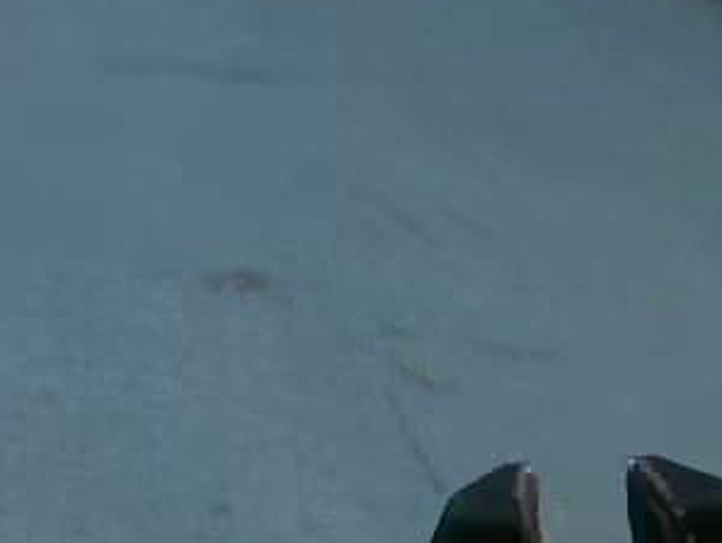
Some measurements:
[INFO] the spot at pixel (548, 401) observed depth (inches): 9
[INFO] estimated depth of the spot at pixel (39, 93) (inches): 8
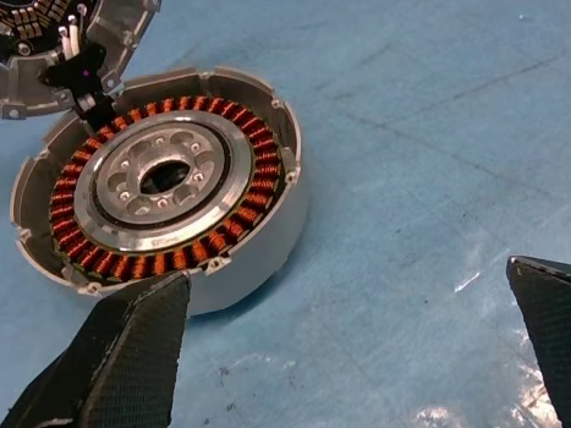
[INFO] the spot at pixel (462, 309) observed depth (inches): 6
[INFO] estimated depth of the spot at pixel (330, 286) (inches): 6
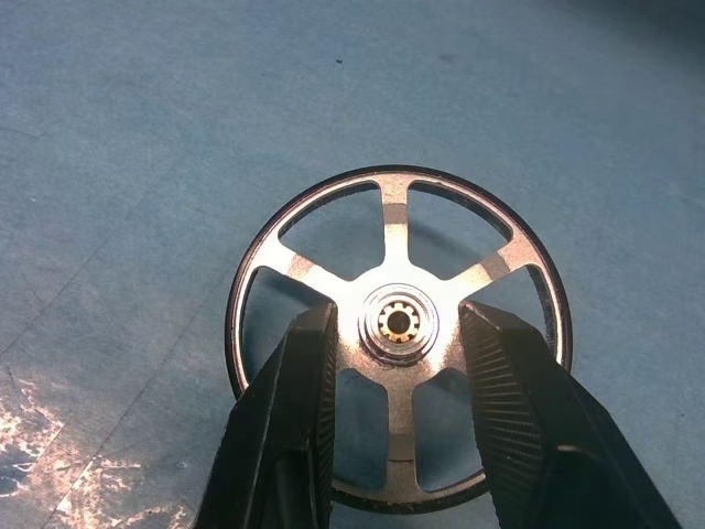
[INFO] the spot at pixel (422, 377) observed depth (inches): 4
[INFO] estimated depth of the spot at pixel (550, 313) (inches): 4
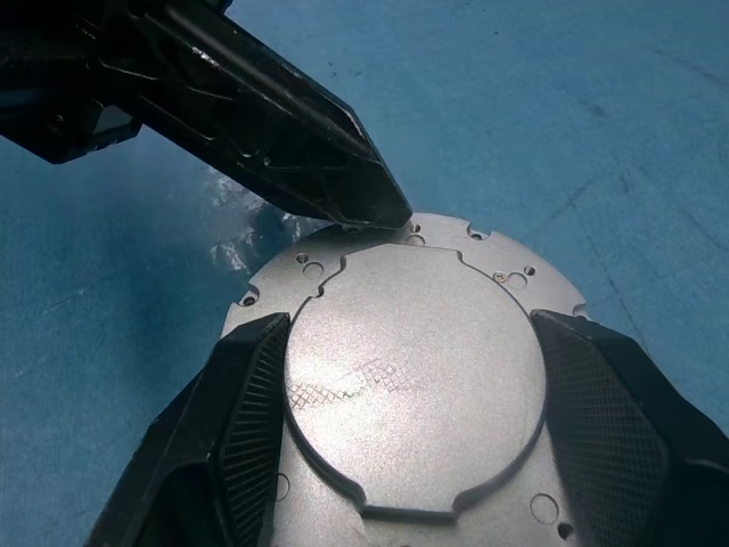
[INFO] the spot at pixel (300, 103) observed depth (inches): 4
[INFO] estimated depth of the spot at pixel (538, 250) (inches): 6
